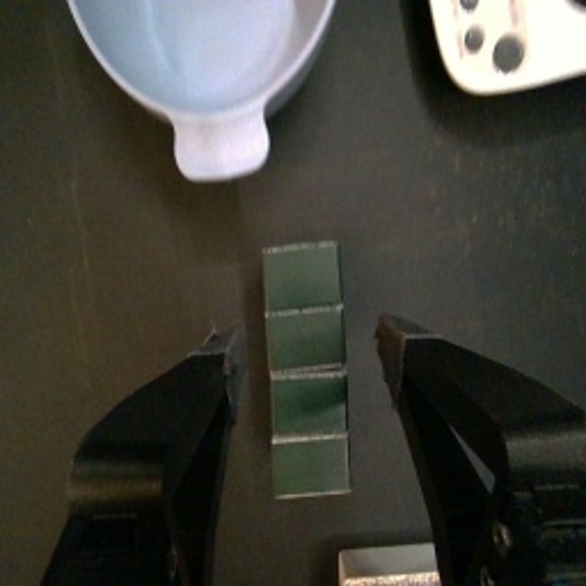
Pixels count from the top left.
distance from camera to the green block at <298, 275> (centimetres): 14
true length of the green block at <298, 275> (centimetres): 3
